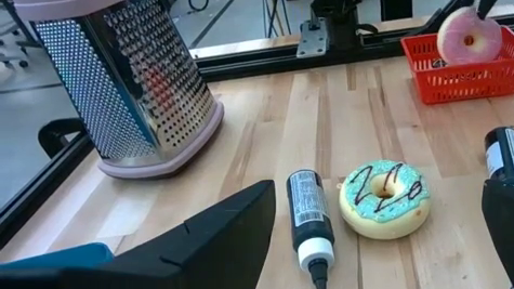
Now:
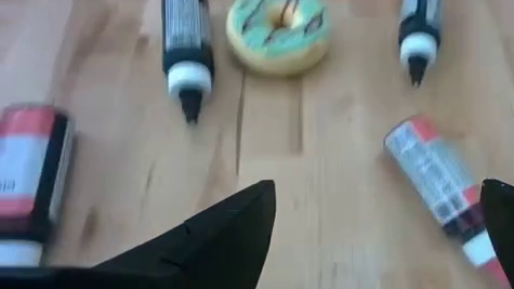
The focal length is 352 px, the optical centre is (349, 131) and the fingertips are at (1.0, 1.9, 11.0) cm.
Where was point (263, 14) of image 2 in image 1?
[369, 187]
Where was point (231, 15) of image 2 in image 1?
[342, 192]
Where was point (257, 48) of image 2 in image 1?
[368, 217]
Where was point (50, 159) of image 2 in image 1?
out of view
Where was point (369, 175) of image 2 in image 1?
out of view
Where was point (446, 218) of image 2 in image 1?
out of view
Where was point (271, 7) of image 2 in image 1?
[374, 180]
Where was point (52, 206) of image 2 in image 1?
out of view
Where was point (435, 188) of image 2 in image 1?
out of view
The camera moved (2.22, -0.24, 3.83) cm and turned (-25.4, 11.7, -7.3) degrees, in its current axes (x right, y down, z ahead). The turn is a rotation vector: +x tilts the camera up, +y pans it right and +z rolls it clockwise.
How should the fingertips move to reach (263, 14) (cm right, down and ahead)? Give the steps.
In image 1: (369, 187)
Lens distortion: small
Without the rotation = (369, 187) rotated by (25.4, -11.7, 7.3) degrees = (298, 25)
Disparity in x = 298 − 263 = 35 px
Pixels from centre = 298 − 349 = -51 px
Depth = (focal length × move right − pixels from centre × move ahead) / disparity = (352 × 2.22 − (-51) × 3.83) / 35 = (781.44 − (-195.33)) / 35 = 976.77 / 35 = 27.9 cm
Right of the camera = (x − centre x) × depth / focal length = (263 − 349) × 27.9 / 352 = -6.8 cm
Down from the camera = (y − centre y) × depth / focal length = (14 − 131) × 27.9 / 352 = -9.3 cm
From the fingertips = (right, down, depth) − fingertips = (-6.8, -9.3, 27.9) − (1.0, 1.9, 11.0) = (-7.8, -11.2, 16.9) cm
Between the fingers? no
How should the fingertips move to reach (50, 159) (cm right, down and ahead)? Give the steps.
In image 1: out of view, so can't triangulate
Depth ≈ 20.0 cm
Right of the camera ≈ -17.3 cm
Down from the camera ≈ 1.6 cm
From the fingertips = (right, down, depth) − fingertips = (-17.3, 1.6, 20.0) − (1.0, 1.9, 11.0) = (-18.3, -0.3, 9.0) cm
Between the fingers? no
